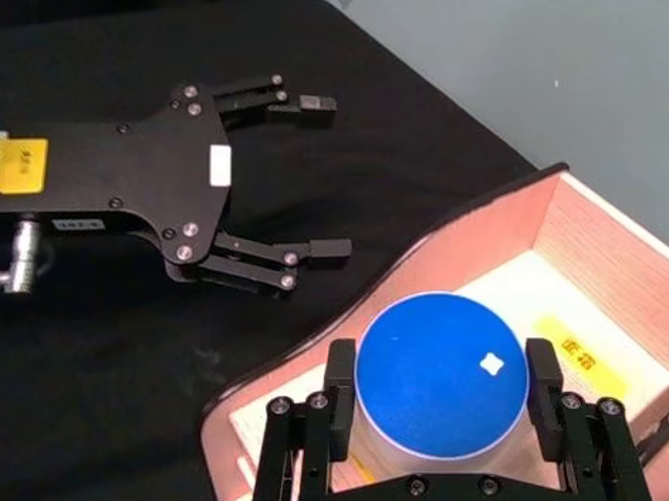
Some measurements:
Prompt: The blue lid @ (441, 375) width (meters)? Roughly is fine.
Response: 0.05 meters.

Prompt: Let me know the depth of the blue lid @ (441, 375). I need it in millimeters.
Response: 151 millimeters.

